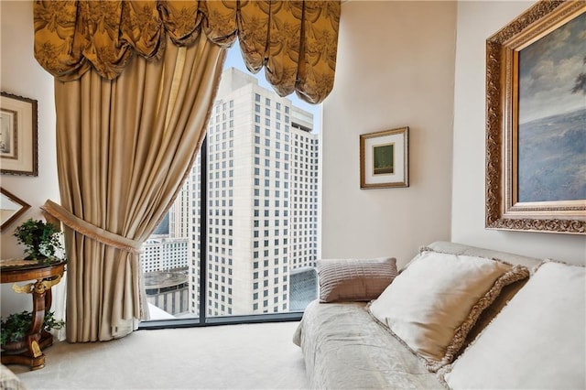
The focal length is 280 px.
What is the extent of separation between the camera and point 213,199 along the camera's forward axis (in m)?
2.46

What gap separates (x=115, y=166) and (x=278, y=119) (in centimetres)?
134

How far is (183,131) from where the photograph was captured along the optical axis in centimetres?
213

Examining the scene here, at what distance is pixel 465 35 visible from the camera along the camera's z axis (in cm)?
194

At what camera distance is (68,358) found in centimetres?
180

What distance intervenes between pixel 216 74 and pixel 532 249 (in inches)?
90.1

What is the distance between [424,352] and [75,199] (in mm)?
2343

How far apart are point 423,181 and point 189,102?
72.5 inches

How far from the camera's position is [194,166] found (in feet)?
7.99

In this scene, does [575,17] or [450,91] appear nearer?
[575,17]

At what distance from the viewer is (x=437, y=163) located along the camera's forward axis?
206 cm

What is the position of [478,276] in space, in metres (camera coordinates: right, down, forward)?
(0.79, 0.35, 1.21)

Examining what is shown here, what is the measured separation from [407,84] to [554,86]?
3.09ft

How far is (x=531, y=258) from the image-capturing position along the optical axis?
4.25 feet

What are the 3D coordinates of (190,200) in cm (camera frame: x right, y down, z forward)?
(-89, 5, 246)

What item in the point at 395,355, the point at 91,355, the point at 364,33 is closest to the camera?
the point at 395,355

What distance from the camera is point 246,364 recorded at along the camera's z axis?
1.75 metres

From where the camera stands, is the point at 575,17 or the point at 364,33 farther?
the point at 364,33

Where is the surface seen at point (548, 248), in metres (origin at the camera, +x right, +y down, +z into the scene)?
(1.22, 0.25, 1.35)

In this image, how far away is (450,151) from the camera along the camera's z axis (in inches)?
79.8

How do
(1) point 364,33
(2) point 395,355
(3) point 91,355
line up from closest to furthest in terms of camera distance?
(2) point 395,355
(3) point 91,355
(1) point 364,33

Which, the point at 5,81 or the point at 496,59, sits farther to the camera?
the point at 5,81

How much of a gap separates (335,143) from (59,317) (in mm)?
2513
